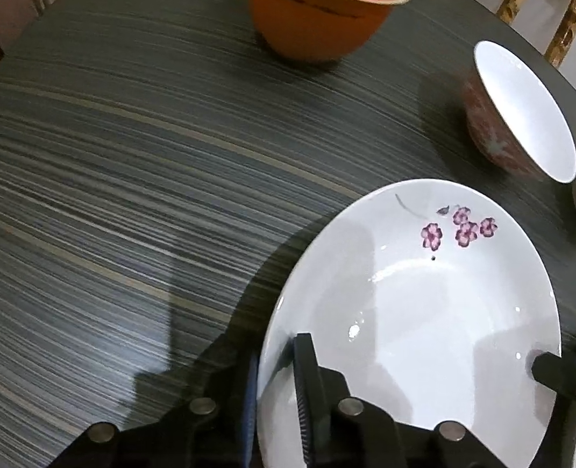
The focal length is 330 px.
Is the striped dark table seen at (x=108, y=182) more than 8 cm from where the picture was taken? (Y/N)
Y
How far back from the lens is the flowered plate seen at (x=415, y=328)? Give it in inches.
Its depth is about 6.1 in.
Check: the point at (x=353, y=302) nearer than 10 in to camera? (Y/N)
Y
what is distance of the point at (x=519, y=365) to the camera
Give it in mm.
The point at (x=519, y=365) sits about 155 mm away.
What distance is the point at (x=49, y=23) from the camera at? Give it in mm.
Somewhere near 157 mm.
